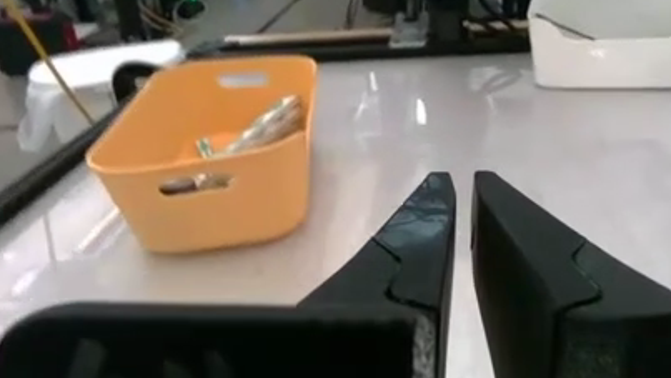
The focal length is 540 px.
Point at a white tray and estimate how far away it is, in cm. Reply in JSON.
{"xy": [623, 47], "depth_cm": 55.6}
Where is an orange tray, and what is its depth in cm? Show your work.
Pixel: (230, 187)
Edge pixels: (87, 163), (311, 148)
Apparent span = √((311 − 87)² + (163 − 148)²) = 225 px
Physical span ≈ 14.4 cm
Depth = focal length × physical span / apparent span = 540 × 14.4 / 225 = 34.6 cm
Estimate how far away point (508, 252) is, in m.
0.079
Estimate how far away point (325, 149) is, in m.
0.497
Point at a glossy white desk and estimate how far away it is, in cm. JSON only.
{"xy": [653, 197], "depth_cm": 39.0}
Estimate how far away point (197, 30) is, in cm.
294.5
